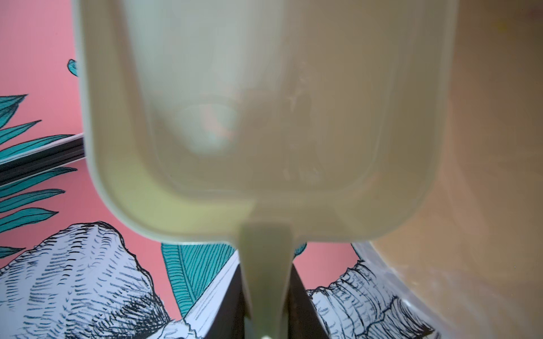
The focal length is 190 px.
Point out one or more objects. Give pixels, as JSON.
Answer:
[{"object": "pale green dustpan", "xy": [264, 117]}]

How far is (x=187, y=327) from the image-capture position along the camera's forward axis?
0.341 m

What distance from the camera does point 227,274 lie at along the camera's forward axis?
0.368 m

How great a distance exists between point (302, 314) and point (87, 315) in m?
0.485

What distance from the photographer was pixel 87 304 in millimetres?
350

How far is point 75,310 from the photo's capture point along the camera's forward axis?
347 millimetres

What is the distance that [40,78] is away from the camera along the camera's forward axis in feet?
1.019

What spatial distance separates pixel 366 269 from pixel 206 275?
0.312 metres

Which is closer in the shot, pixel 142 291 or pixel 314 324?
pixel 314 324

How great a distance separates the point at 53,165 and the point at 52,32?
0.303m

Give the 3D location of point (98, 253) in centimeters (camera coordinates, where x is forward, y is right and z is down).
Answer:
(37.7, -33.3, 16.7)

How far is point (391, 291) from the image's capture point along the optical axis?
1.181ft

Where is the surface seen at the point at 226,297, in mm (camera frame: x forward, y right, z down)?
(74, -15, 48)

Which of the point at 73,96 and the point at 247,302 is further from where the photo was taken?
the point at 73,96

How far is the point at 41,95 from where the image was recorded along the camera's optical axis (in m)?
0.335

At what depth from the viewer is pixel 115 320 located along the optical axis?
0.343 meters

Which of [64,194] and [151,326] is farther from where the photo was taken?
[64,194]

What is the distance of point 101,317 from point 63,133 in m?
0.363
